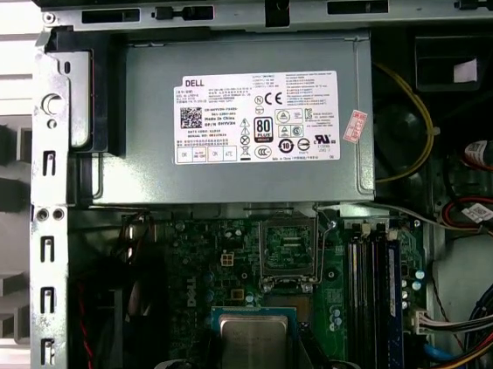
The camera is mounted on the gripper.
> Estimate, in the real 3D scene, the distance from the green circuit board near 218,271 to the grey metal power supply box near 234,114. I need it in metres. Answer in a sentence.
The Euclidean distance from the green circuit board near 218,271 to the grey metal power supply box near 234,114 measures 0.172 metres.
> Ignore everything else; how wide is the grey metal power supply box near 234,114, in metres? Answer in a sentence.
The physical width of the grey metal power supply box near 234,114 comes out to 0.079 metres.
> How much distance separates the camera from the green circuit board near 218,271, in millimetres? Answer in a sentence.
Relative to the camera, the green circuit board near 218,271 sits at a depth of 301 millimetres.
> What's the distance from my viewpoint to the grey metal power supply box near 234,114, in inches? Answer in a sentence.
The distance between the lens and the grey metal power supply box near 234,114 is 6.4 inches.
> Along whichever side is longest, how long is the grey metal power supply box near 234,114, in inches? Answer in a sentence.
Judging from the image, the grey metal power supply box near 234,114 is about 4.5 inches long.
